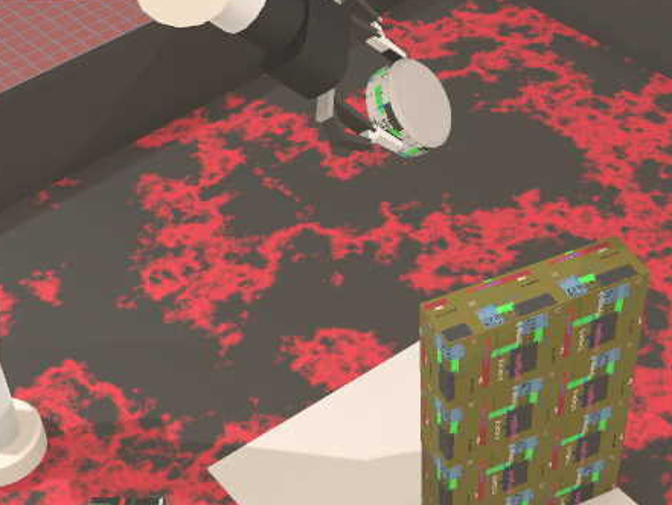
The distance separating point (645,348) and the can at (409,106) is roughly 46 cm.
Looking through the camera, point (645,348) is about 144 cm away.
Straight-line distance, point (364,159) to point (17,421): 60 cm.
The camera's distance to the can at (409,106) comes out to 115 cm.
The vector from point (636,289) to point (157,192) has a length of 77 cm.
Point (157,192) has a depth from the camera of 168 cm.
